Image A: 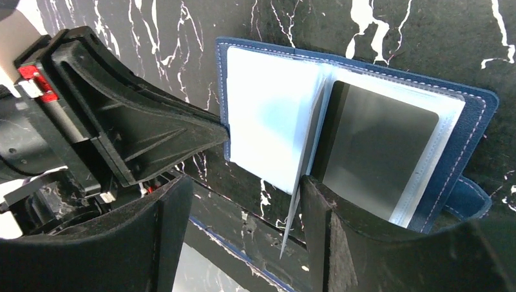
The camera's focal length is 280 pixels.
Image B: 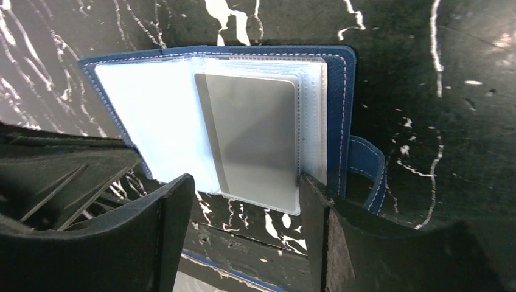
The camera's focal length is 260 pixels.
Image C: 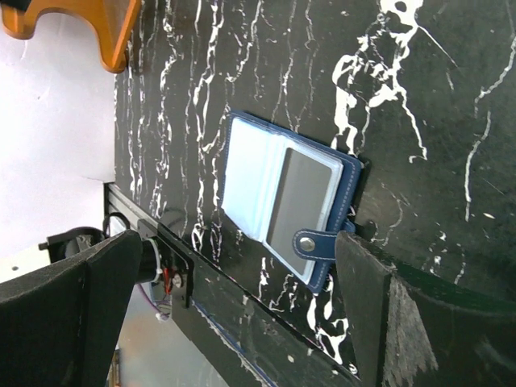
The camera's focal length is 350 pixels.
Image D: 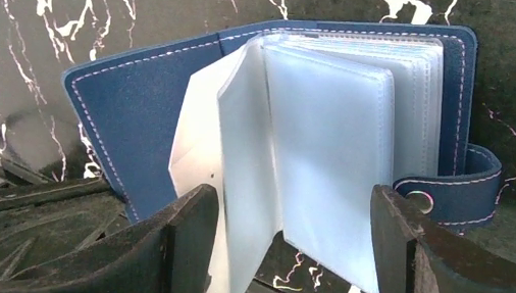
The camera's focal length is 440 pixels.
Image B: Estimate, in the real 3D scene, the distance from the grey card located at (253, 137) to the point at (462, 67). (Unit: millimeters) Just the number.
92
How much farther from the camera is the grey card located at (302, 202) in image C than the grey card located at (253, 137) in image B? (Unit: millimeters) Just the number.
118
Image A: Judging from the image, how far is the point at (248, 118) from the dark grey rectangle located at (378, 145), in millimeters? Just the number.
89
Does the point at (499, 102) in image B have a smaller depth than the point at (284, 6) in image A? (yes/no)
Yes.
